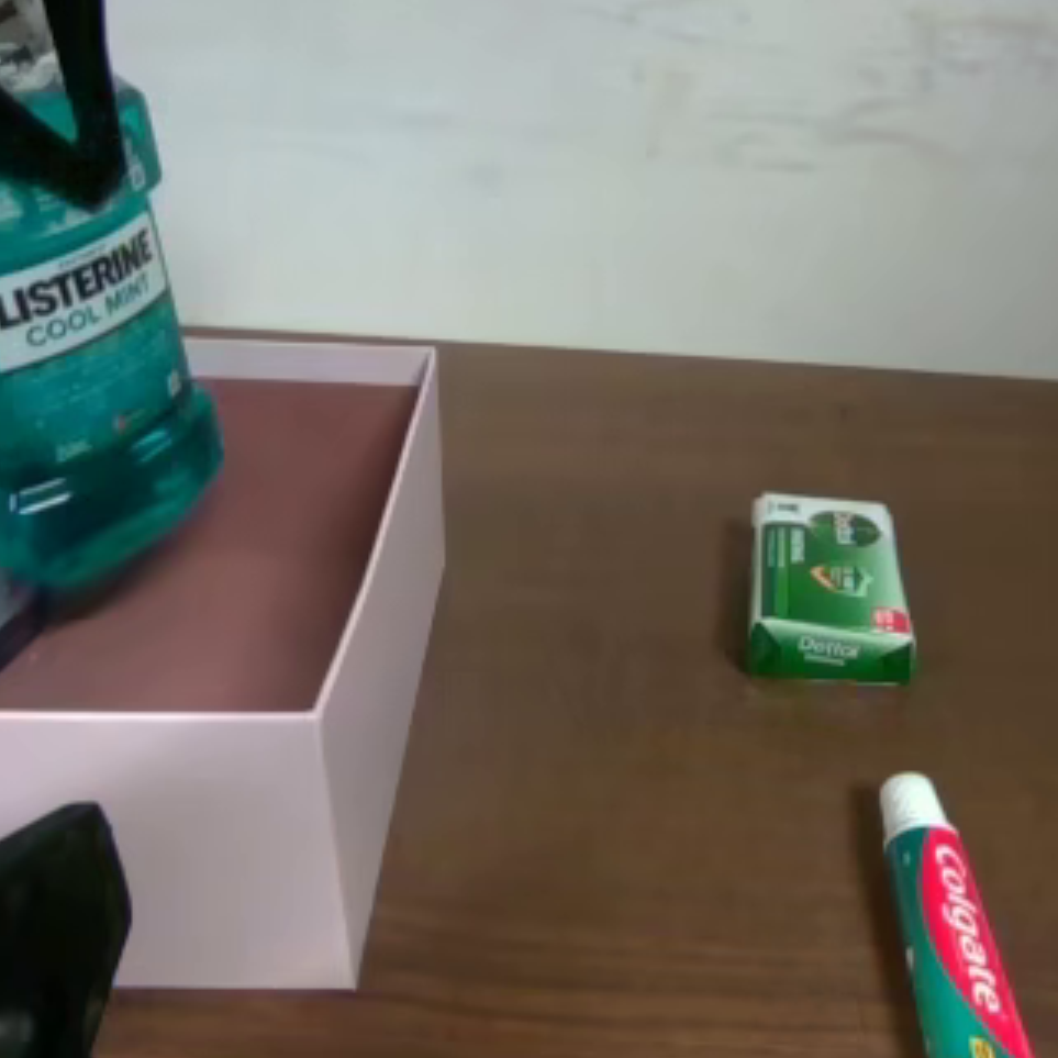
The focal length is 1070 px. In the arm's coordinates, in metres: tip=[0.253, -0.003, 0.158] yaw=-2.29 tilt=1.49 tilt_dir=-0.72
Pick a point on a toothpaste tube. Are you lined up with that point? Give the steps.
Toothpaste tube: pixel (950, 950)
Spot straight below the gripper: below the picture
Gap right in the picture ~ 0.087 m
Gap up in the picture ~ 0.108 m
Picture right, in the arm's axes = (cos(yaw), sin(yaw)) = (cos(-2.29), sin(-2.29)) = (-0.659, -0.752)
Picture up, in the arm's axes = (-sin(yaw), cos(yaw)) = (0.752, -0.659)
Move = gap right * picture right + gap up * picture up = 0.087 * (-0.659, -0.752) + 0.108 * (0.752, -0.659) = (0.024, -0.137) m
New position = tip + move = (0.253, -0.003) + (0.024, -0.137) = (0.277, -0.140) m
Distance to move = sqrt(0.024**2 + (-0.137)**2) = 0.139 m
Lined up (within 0.02 m)? 0.139 >= 0.02, so no
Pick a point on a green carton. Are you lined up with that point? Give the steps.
Green carton: pixel (832, 634)
Spot straight below the gripper: below the picture
Gap right in the picture ~ 0.073 m
Gap up in the picture ~ 0.228 m
Picture right, in the arm's axes = (cos(yaw), sin(yaw)) = (cos(-2.29), sin(-2.29)) = (-0.659, -0.752)
Picture up, in the arm's axes = (-sin(yaw), cos(yaw)) = (0.752, -0.659)
Move = gap right * picture right + gap up * picture up = 0.073 * (-0.659, -0.752) + 0.228 * (0.752, -0.659) = (0.123, -0.205) m
New position = tip + move = (0.253, -0.003) + (0.123, -0.205) = (0.376, -0.208) m
Distance to move = sqrt(0.123**2 + (-0.205)**2) = 0.239 m
Lined up (within 0.02 m)? 0.239 >= 0.02, so no
